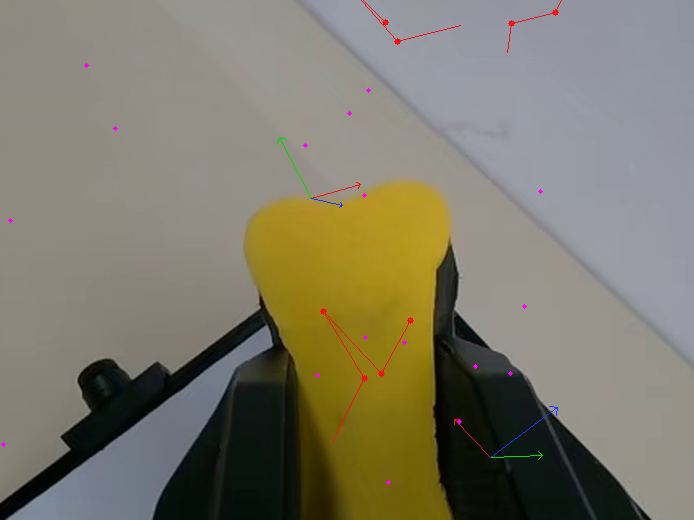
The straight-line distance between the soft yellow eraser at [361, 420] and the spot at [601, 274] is 20.8in.
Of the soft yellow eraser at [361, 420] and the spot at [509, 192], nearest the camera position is the soft yellow eraser at [361, 420].
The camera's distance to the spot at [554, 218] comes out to 23.1in.
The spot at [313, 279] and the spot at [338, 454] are 1.0in apart.
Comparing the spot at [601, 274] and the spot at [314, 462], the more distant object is the spot at [601, 274].
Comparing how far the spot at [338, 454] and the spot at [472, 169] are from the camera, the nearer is the spot at [338, 454].
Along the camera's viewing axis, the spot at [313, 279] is 3.6in out.
